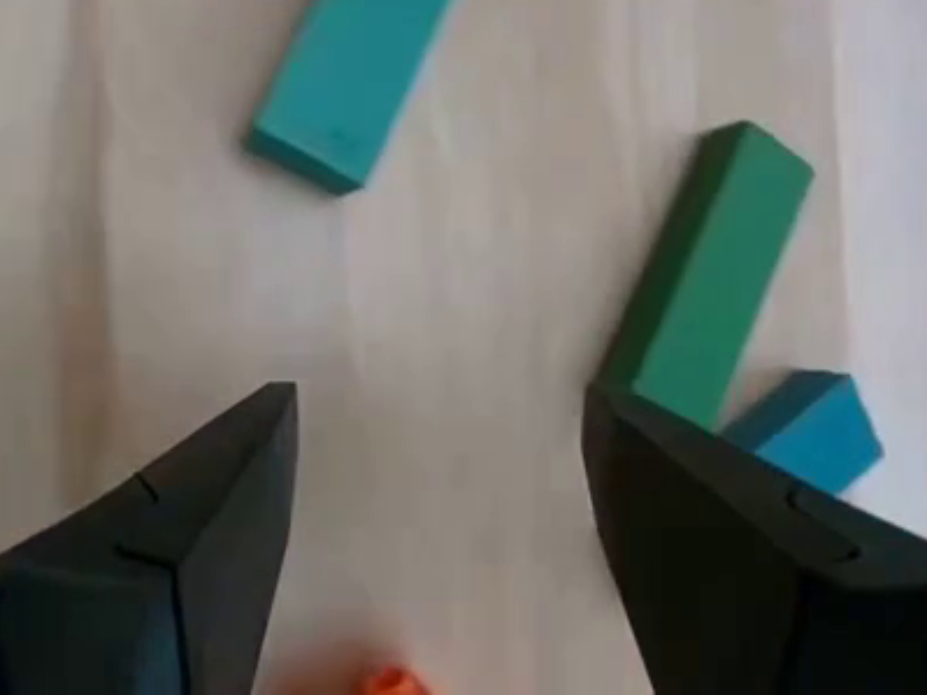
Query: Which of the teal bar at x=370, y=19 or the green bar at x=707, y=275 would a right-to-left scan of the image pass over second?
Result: the teal bar
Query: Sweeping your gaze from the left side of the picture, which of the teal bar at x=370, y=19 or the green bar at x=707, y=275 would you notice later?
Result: the green bar
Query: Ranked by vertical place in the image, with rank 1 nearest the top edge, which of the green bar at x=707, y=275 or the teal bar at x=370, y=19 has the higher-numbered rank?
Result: the green bar
